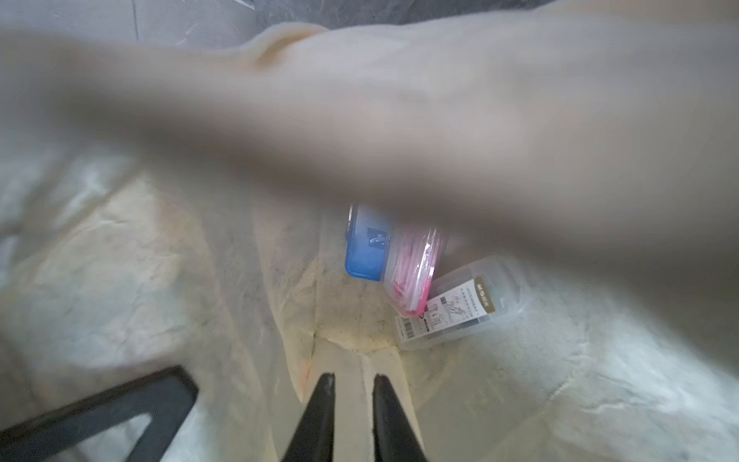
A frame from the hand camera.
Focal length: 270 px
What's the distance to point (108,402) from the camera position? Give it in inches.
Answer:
~3.4 in
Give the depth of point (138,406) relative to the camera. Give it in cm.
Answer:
~9.3 cm
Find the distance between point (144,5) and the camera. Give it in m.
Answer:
~0.409 m
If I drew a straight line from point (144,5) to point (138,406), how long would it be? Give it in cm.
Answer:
~56.2 cm
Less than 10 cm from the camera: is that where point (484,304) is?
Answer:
no
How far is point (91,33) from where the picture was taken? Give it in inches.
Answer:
~15.0 in
